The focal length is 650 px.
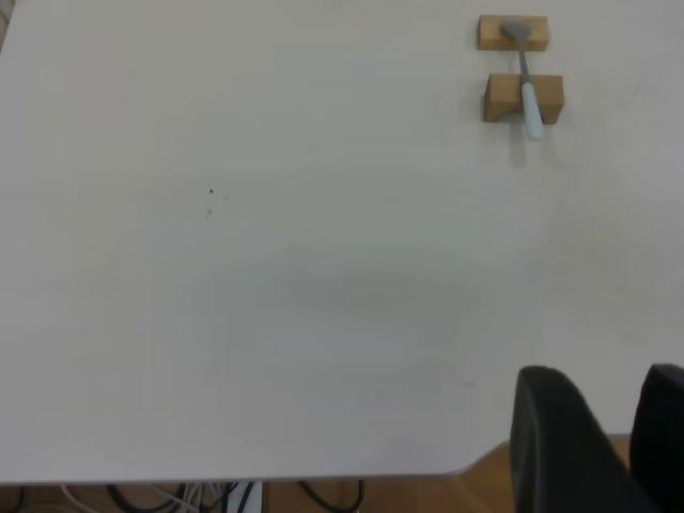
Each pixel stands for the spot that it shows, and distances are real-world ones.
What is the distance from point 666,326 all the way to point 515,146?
0.190m

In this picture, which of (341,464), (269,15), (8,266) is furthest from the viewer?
(269,15)

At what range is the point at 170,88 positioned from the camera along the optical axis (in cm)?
60.9

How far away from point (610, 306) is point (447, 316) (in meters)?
0.123

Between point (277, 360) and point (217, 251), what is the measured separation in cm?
10.7

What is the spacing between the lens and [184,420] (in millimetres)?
474

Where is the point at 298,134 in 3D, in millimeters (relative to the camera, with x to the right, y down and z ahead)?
(-45, -116, 581)

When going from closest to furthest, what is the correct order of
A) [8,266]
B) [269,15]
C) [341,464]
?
[341,464], [8,266], [269,15]

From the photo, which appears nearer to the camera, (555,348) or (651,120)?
(555,348)

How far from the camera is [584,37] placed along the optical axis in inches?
24.31

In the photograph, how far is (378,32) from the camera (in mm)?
630

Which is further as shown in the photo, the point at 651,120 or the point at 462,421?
the point at 651,120

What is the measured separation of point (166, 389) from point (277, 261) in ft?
0.424

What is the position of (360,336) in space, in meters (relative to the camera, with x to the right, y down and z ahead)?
(0.009, 0.055, 0.497)

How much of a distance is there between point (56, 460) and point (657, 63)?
1.962ft

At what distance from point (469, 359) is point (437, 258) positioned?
87mm

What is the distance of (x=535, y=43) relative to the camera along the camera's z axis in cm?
60.6

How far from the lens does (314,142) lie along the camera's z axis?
1.891 ft

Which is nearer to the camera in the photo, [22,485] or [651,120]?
[22,485]

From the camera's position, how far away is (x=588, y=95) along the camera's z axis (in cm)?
58.8

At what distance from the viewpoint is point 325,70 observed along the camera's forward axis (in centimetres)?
61.2

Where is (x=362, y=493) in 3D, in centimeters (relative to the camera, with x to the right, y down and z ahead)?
(2.6, 43.5, 124.9)

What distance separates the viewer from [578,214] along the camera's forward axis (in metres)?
0.536
